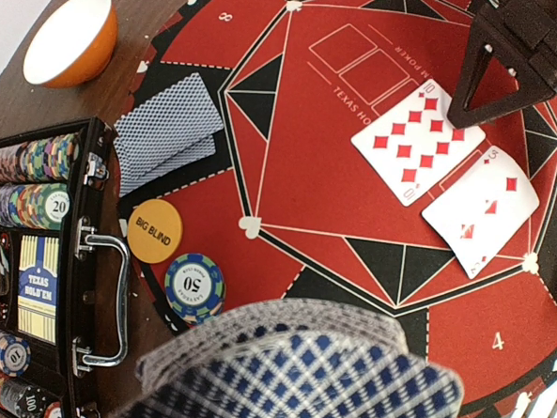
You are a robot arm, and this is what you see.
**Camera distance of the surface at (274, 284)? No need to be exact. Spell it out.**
twenty centimetres

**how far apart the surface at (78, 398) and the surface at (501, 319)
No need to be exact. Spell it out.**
thirty-two centimetres

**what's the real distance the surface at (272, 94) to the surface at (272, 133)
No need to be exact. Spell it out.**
three centimetres

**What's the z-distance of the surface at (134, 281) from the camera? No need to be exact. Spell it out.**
twenty-two centimetres

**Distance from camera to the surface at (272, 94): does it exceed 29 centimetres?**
no

